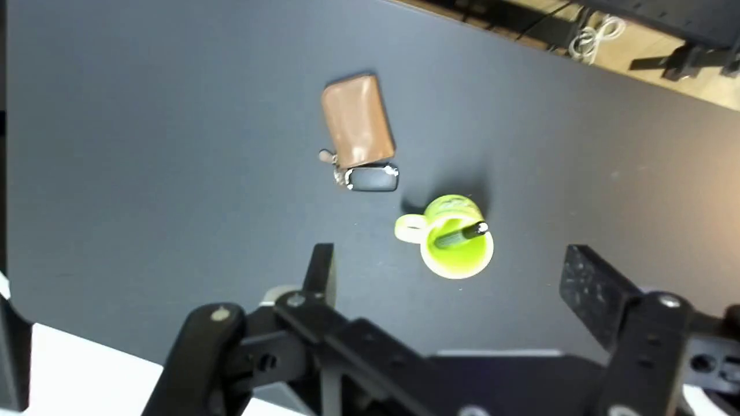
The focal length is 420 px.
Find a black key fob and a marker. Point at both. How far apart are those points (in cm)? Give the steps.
Black key fob: pixel (373, 178), depth ~ 60.0 cm
Marker: pixel (462, 234), depth ~ 52.5 cm
Difference in the image plane ~ 13.4 cm
Depth difference = 60.0 - 52.5 = 7.5 cm
Total distance = sqrt(difference in the image plane**2 + depth difference**2) = sqrt(13.4**2 + 7.5**2) = 15.4 cm
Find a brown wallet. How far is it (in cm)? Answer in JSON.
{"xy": [358, 118], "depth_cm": 56.2}
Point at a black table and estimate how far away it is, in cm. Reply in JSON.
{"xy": [174, 174], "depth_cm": 64.3}
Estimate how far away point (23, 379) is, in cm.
83.3
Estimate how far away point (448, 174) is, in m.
0.598
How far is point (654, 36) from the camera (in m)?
0.655
